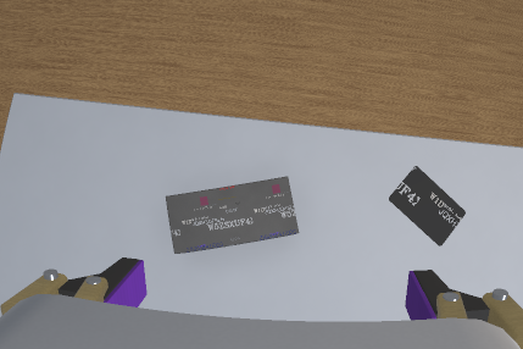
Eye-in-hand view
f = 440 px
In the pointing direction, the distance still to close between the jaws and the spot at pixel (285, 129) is three hundred sixty-nine millimetres.
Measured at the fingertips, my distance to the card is three hundred ninety-two millimetres.
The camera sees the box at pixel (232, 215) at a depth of four hundred twelve millimetres.
